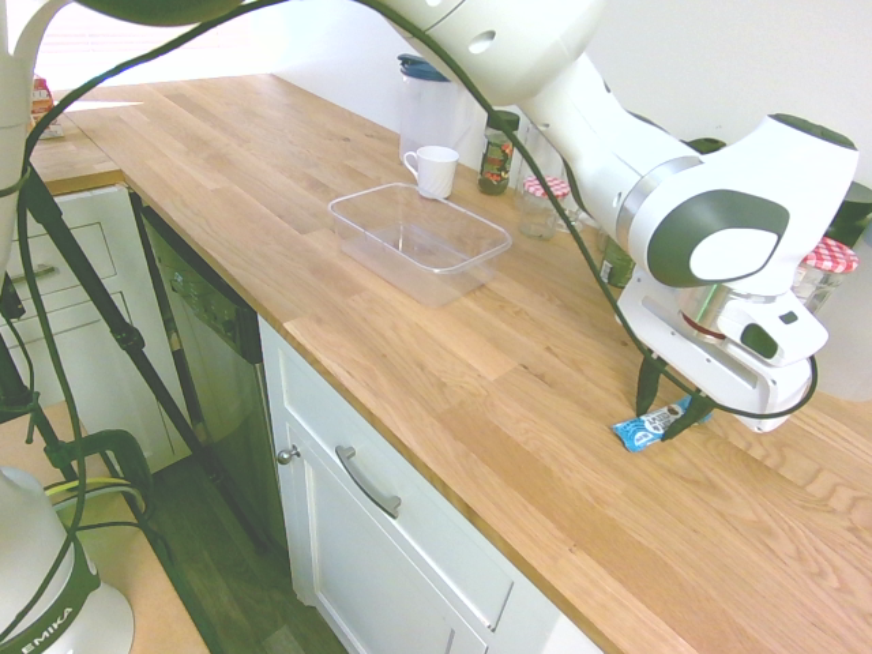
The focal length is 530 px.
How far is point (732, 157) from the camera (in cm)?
39.0
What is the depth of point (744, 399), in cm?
49.2
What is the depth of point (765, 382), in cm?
46.9
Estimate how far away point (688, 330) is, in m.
0.530
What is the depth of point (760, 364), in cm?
46.0
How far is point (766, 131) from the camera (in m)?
0.394
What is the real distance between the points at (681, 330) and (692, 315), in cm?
5.2
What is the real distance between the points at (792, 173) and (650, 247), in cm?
11.1
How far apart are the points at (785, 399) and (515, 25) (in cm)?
39.1
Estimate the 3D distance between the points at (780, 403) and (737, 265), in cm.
14.8
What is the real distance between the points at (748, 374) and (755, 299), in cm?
7.6
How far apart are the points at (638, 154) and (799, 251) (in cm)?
14.9
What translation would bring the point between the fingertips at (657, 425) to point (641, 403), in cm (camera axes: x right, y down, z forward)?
-1.9, -2.5, 0.0
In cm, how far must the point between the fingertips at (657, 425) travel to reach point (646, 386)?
5.3
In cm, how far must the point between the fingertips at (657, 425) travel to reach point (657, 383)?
5.4
